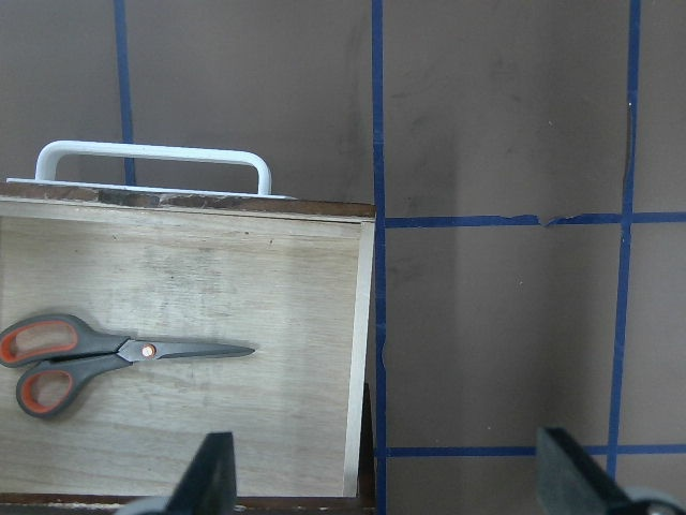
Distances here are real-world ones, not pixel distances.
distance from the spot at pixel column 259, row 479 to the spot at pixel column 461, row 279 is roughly 10.2 inches
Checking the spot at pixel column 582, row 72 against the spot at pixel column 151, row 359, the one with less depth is the spot at pixel column 151, row 359.
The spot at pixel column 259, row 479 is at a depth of 14.7 inches.
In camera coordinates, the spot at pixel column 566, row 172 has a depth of 18.7 inches.
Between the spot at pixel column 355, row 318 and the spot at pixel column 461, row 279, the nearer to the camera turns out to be the spot at pixel column 355, row 318.
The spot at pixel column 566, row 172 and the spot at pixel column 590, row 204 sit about 1.5 inches from each other.
